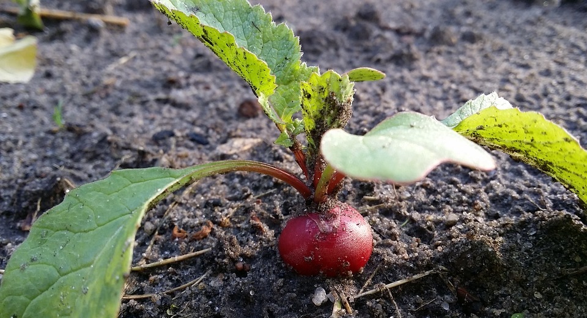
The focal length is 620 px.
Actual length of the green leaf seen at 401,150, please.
3.5cm
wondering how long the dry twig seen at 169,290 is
2.6cm
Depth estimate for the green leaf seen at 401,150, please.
13.2cm
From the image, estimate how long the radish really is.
2.5cm
